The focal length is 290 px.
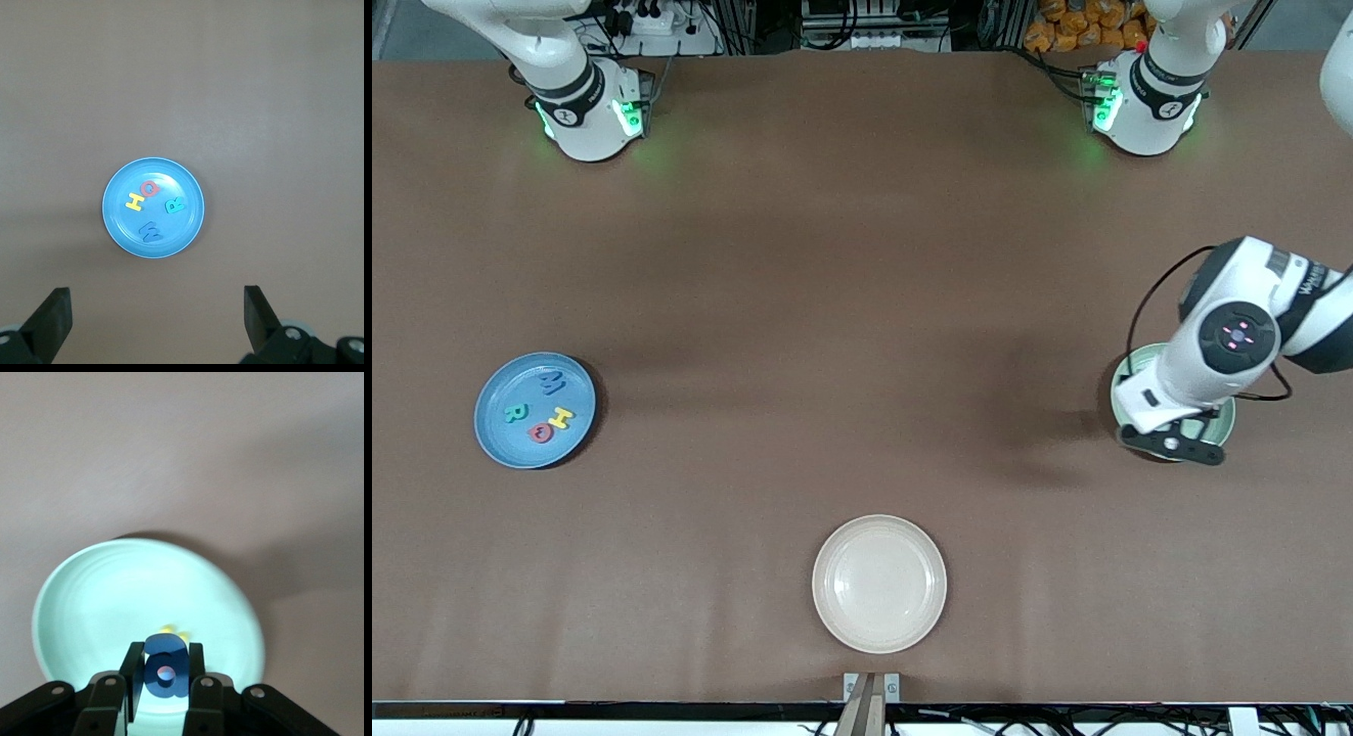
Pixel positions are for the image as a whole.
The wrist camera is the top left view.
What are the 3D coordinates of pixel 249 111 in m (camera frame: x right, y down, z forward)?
(0.134, -0.140, 0.589)

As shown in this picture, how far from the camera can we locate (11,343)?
0.325 feet

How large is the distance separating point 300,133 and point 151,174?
1.023 feet

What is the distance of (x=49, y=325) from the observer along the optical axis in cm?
12.1

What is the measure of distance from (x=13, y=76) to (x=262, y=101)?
1.628ft

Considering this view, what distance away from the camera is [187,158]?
0.59 metres

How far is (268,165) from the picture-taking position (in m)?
0.59

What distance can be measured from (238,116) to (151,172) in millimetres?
207

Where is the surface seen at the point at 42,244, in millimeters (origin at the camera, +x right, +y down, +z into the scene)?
(-282, 127, 586)

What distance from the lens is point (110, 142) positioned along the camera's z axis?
583 millimetres

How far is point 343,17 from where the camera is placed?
1.926 feet

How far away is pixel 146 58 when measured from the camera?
1.898ft

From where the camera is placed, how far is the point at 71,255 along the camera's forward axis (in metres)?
0.59

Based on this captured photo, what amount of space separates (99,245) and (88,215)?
0.06 m

